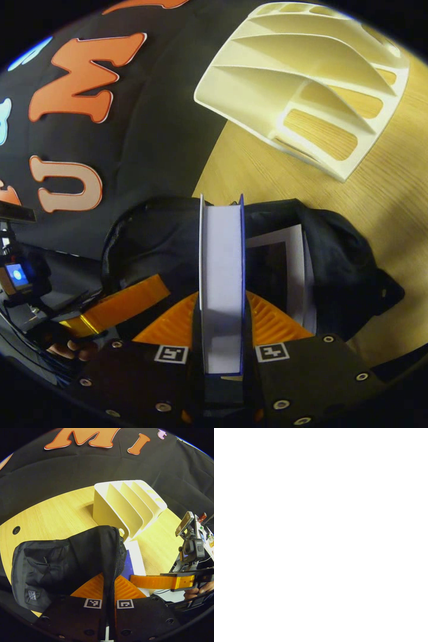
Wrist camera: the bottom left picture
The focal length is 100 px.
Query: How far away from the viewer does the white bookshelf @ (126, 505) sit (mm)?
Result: 330
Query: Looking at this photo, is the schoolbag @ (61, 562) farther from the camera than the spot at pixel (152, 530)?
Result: No
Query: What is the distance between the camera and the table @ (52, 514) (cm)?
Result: 41.0
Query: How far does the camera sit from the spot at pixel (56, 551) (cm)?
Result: 25.9
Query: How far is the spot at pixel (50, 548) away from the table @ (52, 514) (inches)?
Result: 9.8
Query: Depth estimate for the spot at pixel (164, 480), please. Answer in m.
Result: 0.623
